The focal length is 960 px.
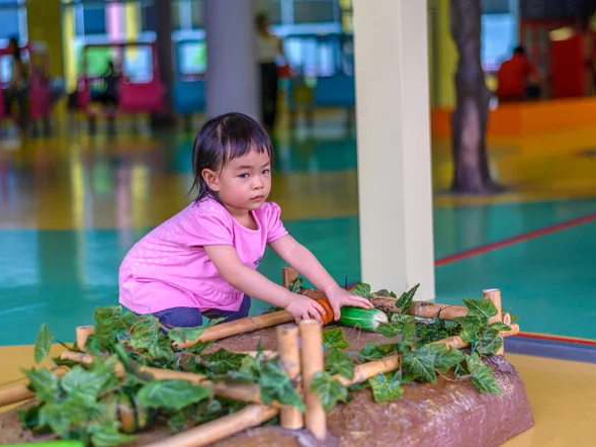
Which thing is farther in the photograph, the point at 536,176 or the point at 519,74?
the point at 519,74

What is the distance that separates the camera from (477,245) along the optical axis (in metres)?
5.32

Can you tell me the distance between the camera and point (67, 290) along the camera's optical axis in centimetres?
451

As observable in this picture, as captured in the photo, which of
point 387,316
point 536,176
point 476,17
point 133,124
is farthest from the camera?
point 133,124

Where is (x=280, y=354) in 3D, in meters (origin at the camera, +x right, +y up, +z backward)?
(-0.04, -0.28, -2.02)

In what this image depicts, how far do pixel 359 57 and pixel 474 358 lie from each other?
171 centimetres

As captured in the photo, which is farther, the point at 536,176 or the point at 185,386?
the point at 536,176

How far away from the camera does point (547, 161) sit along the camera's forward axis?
969cm

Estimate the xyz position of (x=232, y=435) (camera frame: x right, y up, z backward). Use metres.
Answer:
(-0.14, -0.44, -2.01)

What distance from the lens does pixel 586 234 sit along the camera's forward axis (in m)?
5.57

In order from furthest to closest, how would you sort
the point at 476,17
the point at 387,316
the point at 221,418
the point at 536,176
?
the point at 536,176 → the point at 476,17 → the point at 387,316 → the point at 221,418

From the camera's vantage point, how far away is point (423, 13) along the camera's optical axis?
3.82m

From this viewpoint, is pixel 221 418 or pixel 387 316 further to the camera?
pixel 387 316

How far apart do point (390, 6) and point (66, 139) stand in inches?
471

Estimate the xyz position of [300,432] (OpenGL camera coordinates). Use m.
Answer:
(0.00, -0.44, -2.01)

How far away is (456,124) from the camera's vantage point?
24.0 ft

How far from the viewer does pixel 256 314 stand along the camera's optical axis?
382 cm

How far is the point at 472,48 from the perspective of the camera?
7135 millimetres

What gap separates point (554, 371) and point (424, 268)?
0.93 m

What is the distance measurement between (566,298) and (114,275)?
221 centimetres

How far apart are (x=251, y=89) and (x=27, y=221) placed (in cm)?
183

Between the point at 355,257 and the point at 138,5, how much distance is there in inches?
791

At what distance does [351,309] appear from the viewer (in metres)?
2.80
